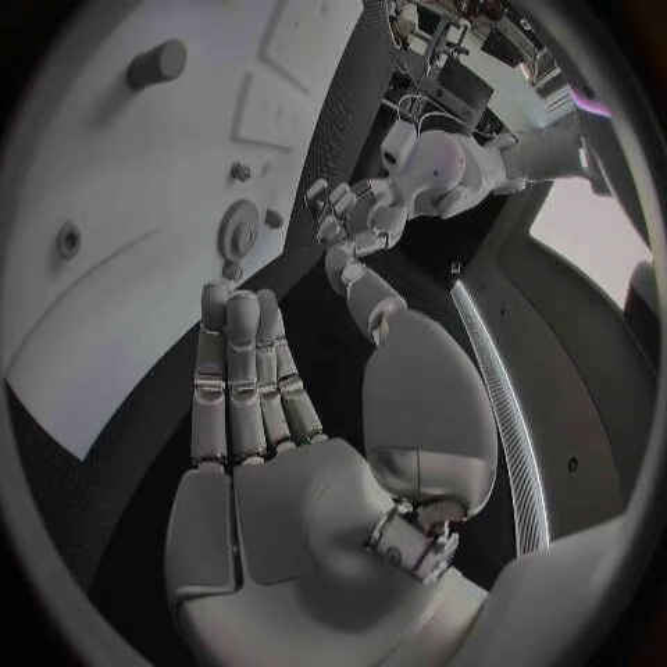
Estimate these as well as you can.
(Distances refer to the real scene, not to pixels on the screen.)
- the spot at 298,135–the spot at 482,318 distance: 2.364 m.
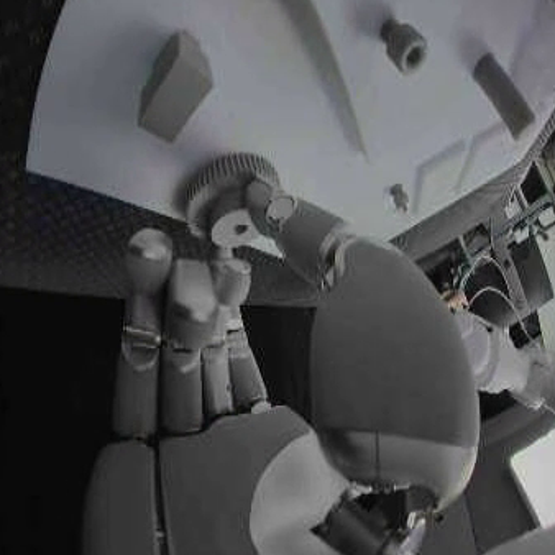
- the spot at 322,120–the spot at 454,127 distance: 0.117 m.
